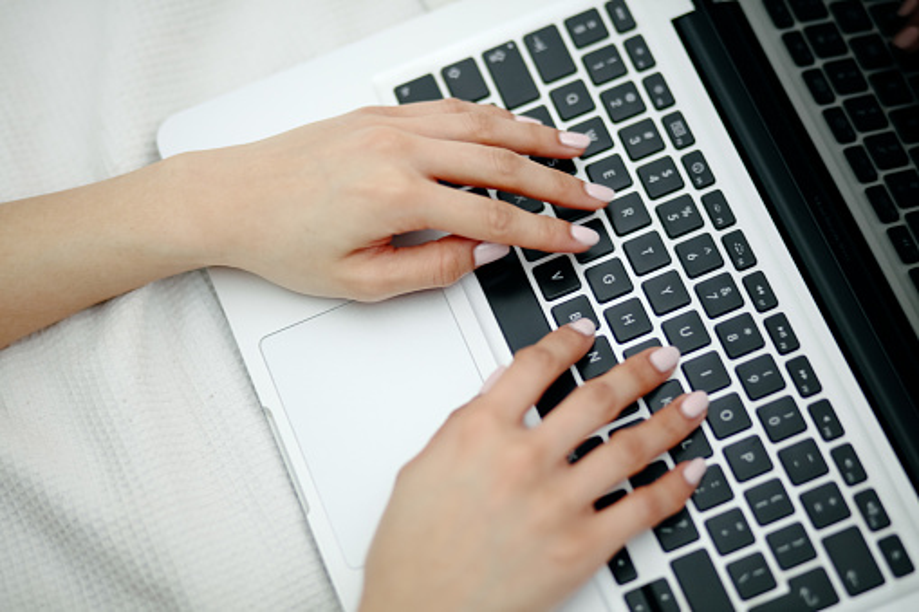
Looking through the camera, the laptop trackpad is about 439 mm away.
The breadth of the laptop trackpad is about 112 mm.
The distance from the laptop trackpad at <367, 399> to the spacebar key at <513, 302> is 76 mm.
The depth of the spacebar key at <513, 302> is 443 mm.
